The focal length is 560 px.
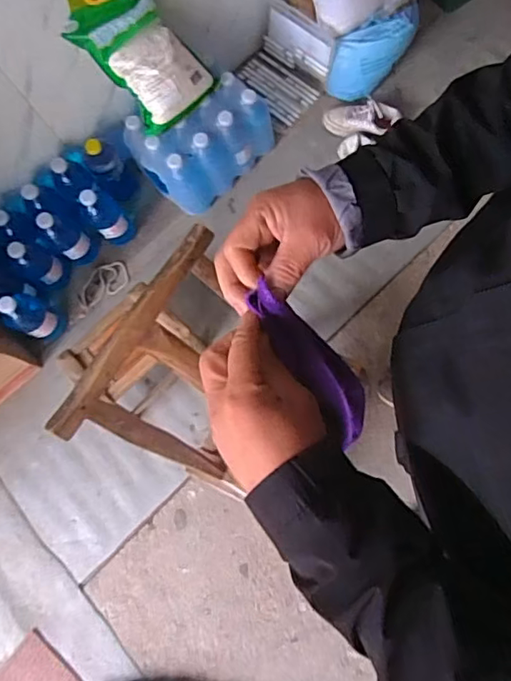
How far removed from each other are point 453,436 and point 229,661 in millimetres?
1292

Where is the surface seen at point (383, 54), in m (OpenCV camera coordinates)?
(0.394, -0.883, 1.580)

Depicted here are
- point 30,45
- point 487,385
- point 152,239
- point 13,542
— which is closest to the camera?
point 487,385

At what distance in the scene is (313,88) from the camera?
5.749ft

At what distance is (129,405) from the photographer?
5.248 ft

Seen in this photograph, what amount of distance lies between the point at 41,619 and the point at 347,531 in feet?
4.630

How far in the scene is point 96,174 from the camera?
1.623 m

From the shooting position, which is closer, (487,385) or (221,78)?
(487,385)

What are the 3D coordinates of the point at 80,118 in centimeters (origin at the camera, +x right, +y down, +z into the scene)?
(-49.1, -63.8, 155.4)

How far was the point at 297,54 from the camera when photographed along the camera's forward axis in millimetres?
1695

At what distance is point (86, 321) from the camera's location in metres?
1.672

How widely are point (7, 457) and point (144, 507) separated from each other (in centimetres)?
42.3

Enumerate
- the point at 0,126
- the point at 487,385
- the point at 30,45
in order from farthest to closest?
1. the point at 0,126
2. the point at 30,45
3. the point at 487,385

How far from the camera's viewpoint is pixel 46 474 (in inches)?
64.64

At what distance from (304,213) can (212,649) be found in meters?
1.328

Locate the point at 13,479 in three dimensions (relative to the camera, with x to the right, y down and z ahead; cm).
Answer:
(-64.8, 35.8, 166.3)

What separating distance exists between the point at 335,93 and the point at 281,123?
20.0cm

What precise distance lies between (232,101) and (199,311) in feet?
1.991

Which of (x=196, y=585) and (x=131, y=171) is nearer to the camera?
(x=196, y=585)

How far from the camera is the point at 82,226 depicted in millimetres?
1650

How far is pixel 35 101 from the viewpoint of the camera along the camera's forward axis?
56.71 inches

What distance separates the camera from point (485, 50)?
1716 millimetres

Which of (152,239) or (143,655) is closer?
(143,655)
